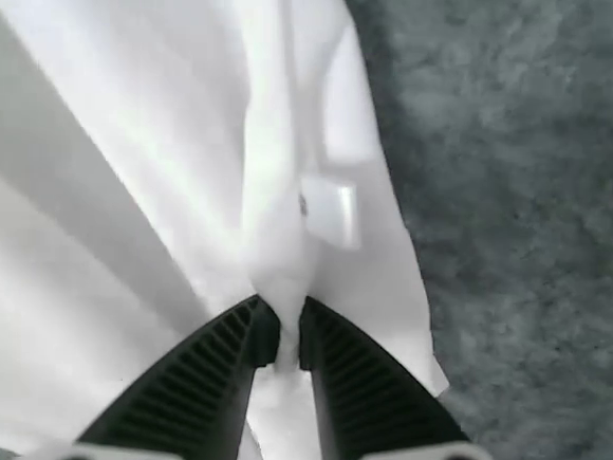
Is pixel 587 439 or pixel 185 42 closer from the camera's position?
pixel 185 42

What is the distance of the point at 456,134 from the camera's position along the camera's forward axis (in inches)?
3.94

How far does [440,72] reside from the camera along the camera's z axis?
3.67 inches

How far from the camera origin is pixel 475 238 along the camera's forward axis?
11.4 cm

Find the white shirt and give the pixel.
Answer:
(130, 143)

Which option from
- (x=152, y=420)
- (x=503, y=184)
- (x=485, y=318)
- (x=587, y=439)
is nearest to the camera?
(x=152, y=420)

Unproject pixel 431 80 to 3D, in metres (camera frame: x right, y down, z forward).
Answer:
(0.025, -0.030, 0.094)

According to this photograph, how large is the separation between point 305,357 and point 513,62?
7.9 cm

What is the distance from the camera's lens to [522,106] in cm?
9.5

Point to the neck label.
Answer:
(330, 213)

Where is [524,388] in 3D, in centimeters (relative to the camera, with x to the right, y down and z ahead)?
(6.6, 4.8, 14.2)

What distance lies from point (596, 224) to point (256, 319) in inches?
3.28

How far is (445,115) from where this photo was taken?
98 millimetres

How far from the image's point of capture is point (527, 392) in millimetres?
143

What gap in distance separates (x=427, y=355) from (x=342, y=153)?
0.066 meters

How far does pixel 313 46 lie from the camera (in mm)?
89

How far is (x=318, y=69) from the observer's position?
92 millimetres

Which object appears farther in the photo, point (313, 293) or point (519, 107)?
point (313, 293)

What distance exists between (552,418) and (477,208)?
84 millimetres
